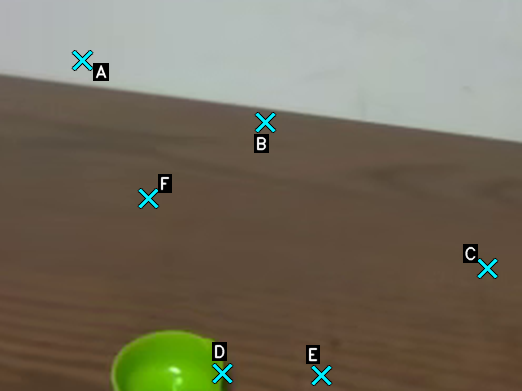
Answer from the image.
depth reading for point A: 654 millimetres
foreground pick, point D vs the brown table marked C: Point D
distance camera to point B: 598 millimetres
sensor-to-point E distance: 334 millimetres
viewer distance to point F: 485 millimetres
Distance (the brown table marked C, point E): 143 millimetres
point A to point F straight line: 220 millimetres
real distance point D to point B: 320 millimetres
